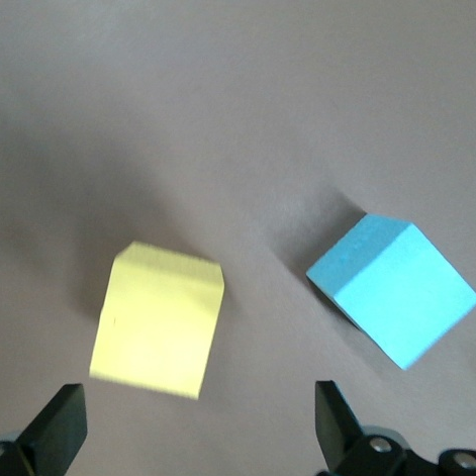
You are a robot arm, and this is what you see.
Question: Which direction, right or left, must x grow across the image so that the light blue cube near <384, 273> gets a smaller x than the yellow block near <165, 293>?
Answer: Left.

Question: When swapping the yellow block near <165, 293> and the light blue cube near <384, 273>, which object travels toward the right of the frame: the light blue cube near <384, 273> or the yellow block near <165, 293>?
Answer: The yellow block.

